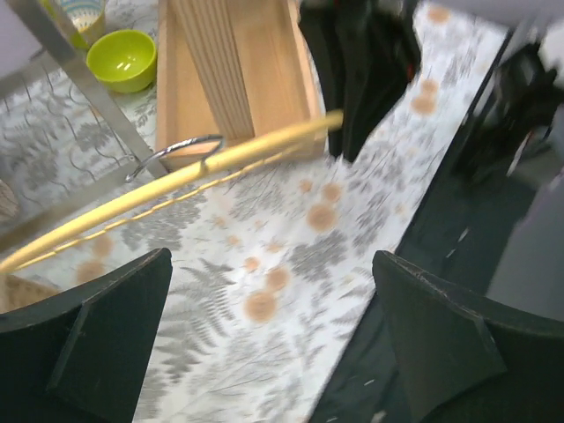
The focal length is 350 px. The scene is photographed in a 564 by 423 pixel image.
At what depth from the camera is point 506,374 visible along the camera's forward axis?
0.065 meters

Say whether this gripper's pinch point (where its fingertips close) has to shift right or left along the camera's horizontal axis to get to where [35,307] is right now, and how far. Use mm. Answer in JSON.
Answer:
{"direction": "left", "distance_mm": 58}

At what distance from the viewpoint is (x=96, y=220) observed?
0.234m

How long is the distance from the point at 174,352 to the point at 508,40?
74.1cm

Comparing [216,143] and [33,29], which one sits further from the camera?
[216,143]

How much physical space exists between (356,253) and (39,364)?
427 millimetres

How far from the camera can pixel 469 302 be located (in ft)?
0.286

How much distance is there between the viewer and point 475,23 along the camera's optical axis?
621 millimetres

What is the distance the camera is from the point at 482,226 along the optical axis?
0.473 m

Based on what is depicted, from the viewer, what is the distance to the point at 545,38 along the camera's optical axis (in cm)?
39.2

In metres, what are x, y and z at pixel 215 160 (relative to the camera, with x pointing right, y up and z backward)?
(-0.041, 0.037, -0.237)

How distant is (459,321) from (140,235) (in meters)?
0.467

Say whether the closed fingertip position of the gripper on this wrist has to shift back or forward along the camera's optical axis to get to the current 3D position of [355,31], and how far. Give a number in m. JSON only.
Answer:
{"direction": "forward", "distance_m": 0.081}

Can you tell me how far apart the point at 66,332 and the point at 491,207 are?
0.538 metres

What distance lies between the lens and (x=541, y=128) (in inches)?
17.76

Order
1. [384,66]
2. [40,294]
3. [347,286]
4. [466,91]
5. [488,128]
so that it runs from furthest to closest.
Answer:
[466,91] > [488,128] > [347,286] > [40,294] > [384,66]

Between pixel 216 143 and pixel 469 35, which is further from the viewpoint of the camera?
pixel 469 35

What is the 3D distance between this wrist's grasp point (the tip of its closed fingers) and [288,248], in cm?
32.2

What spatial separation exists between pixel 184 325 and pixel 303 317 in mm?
151

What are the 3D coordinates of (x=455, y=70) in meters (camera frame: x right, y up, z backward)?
(0.306, 0.244, -0.580)

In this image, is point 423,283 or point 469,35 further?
point 469,35

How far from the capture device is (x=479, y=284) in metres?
0.442

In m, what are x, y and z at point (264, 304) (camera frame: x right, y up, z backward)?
(-0.013, -0.115, -0.443)

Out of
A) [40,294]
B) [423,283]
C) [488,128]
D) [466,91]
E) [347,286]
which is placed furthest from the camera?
[466,91]

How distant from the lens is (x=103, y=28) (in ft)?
2.028

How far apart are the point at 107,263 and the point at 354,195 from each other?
359 millimetres

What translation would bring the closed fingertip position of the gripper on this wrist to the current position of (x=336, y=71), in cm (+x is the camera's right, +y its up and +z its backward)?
(4.9, 12.9, -11.9)
